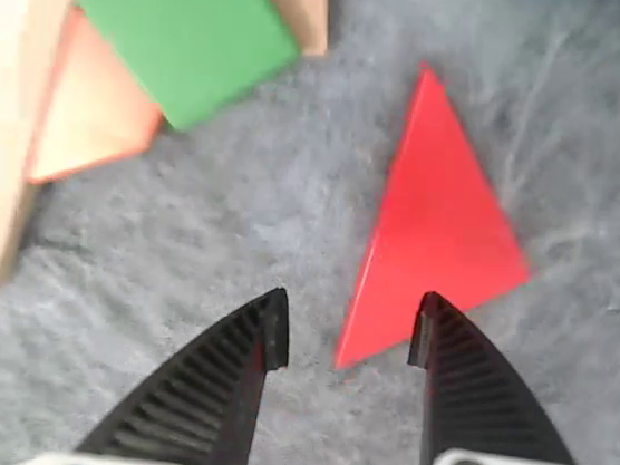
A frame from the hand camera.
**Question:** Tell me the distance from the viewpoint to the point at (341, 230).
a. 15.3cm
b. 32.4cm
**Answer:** a. 15.3cm

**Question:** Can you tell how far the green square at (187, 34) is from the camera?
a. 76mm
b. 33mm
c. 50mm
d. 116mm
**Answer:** d. 116mm

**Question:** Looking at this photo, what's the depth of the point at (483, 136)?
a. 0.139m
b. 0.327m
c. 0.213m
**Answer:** a. 0.139m

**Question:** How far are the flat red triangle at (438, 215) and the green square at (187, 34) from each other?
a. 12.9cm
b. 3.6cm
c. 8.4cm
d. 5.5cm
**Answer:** c. 8.4cm

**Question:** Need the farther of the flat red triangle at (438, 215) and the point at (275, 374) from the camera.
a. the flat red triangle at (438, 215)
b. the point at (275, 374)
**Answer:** b. the point at (275, 374)

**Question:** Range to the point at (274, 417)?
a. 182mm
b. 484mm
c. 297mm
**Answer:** a. 182mm

